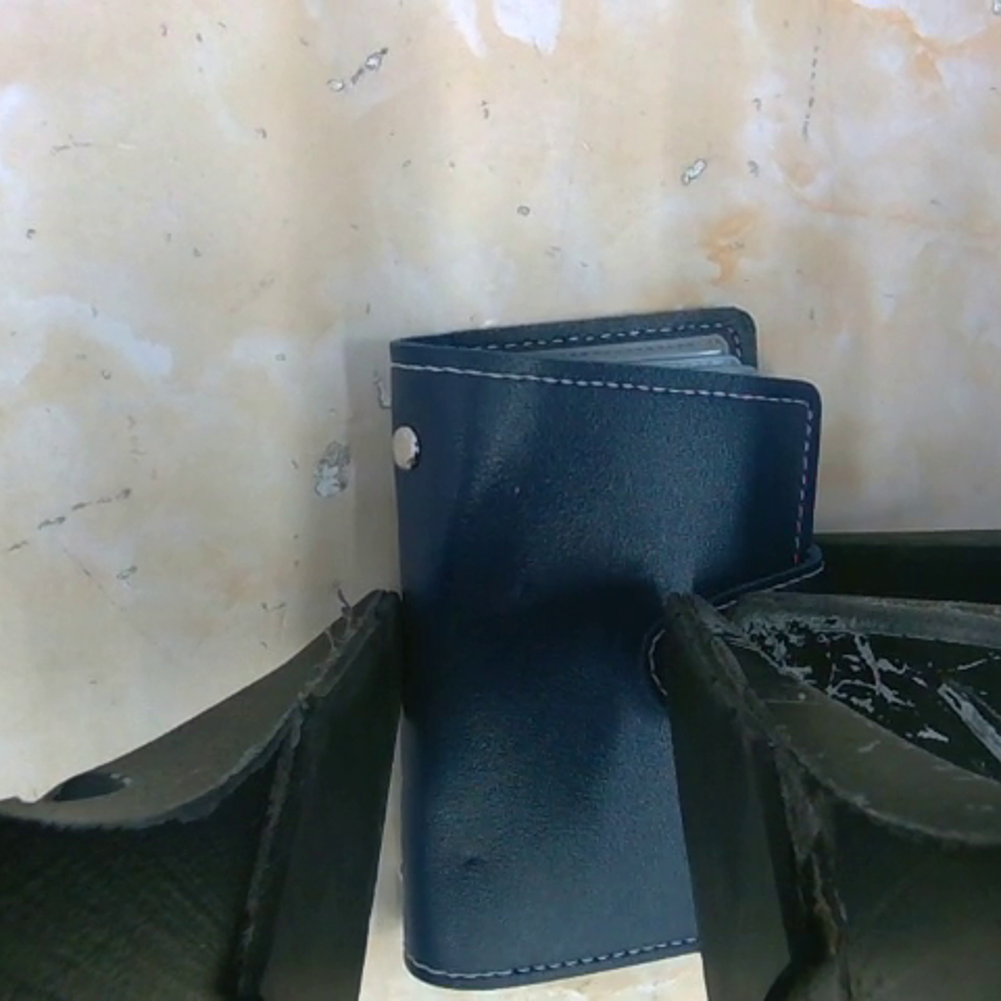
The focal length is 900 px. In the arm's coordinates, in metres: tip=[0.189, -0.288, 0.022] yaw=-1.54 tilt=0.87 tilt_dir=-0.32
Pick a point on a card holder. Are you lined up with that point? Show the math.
Card holder: pixel (605, 459)
Spot straight below the gripper: (531, 617)
Gap right in the image ~ 0.010 m
Gap up in the image ~ 0.027 m
Image right, in the arm's axes = (cos(yaw), sin(yaw)) = (cos(-1.54), sin(-1.54)) = (0.031, -1.000)
Image up, in the arm's axes = (-sin(yaw), cos(yaw)) = (1.000, 0.031)
Move = gap right * image right + gap up * image up = 0.010 * (0.031, -1.000) + 0.027 * (1.000, 0.031) = (0.027, -0.009) m
New position = tip + move = (0.189, -0.288) + (0.027, -0.009) = (0.216, -0.297) m
Length of the move = sqrt(0.027**2 + (-0.009)**2) = 0.028 m
Lined up (within 0.02 m)? 0.028 >= 0.02, so no
